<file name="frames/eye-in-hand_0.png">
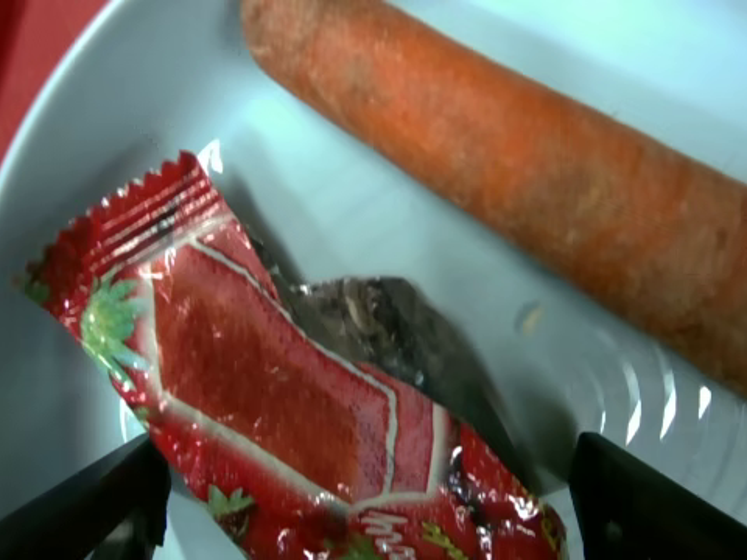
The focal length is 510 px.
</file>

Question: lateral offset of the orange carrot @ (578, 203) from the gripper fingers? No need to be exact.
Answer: Right: 1 inch.

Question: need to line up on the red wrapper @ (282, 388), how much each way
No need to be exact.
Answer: Left: 1 inch; up: 1 inch.

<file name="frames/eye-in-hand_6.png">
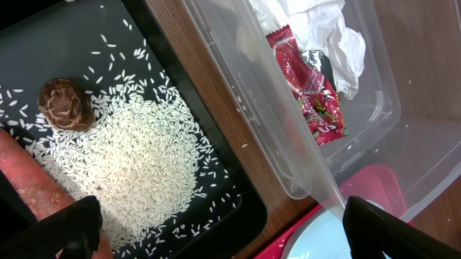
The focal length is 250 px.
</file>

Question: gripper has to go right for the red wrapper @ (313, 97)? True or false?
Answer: True.

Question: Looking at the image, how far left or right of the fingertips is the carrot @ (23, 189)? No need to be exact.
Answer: Left: 6 inches.

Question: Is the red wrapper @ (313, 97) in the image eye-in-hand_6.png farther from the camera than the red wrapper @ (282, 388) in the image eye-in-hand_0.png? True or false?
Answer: True.

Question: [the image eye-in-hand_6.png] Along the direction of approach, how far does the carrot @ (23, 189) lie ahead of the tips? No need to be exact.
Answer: 3 inches.

